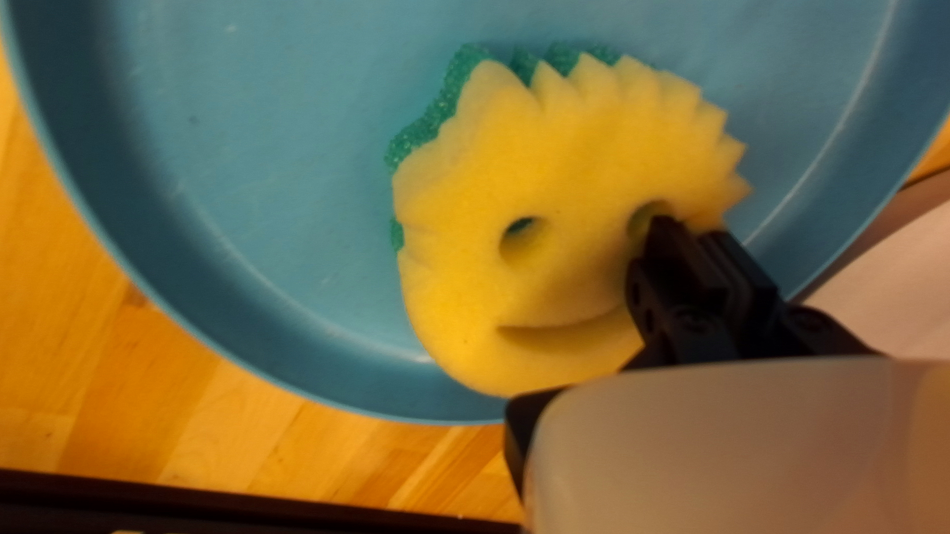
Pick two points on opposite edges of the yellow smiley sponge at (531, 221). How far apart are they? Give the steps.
Actual span ≈ 9.6 cm
Edges: (435, 360), (641, 63)
Span in pixels = √((641 − 435)² + (360 − 63)²) = 361 px
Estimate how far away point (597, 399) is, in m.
0.075
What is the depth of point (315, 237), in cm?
16.2
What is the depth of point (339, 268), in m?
0.171
